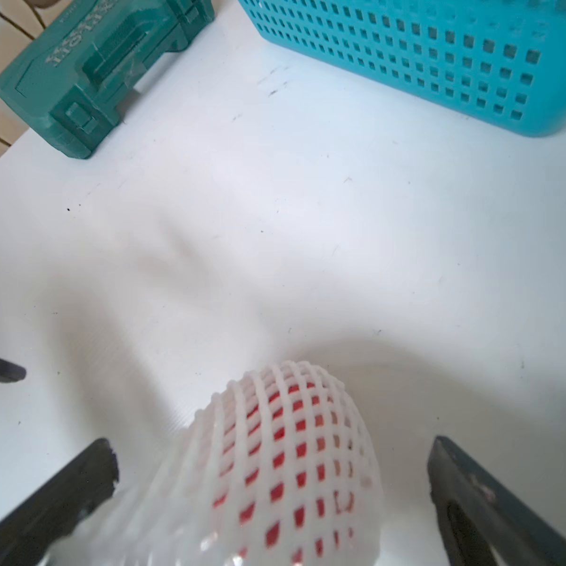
* **the green tool case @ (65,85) left-right offset from the jaws:** 20.8 cm to the left.
* **fingers to the green tool case forward along the gripper's axis:** 30.8 cm.
* **EE-frame vertical error the green tool case:** 10.8 cm up.
